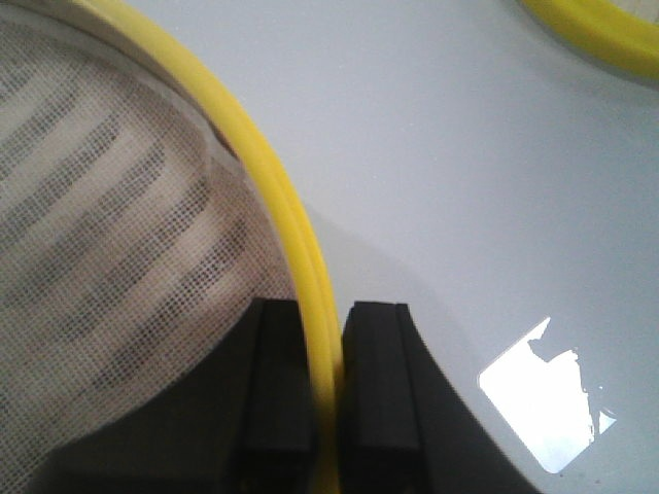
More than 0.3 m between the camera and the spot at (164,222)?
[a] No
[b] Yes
a
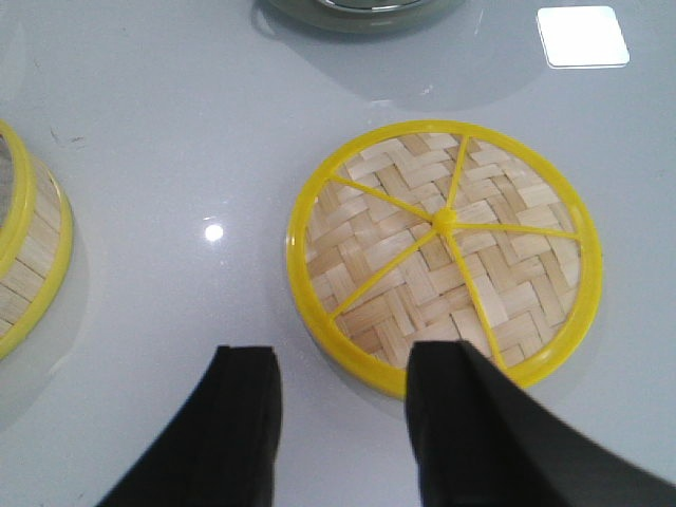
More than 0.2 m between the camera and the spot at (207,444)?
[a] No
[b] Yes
a
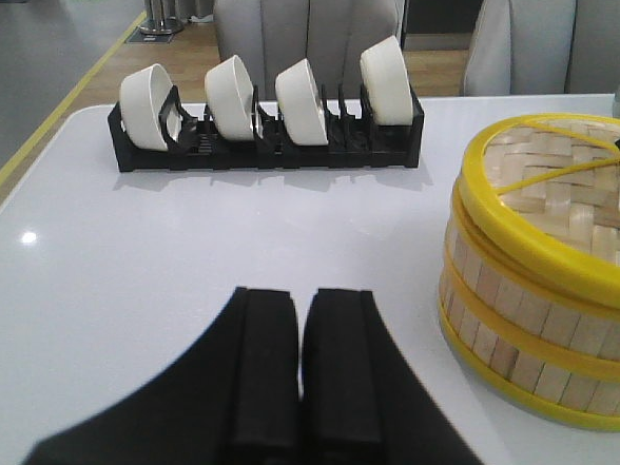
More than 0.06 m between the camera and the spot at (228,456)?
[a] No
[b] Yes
b
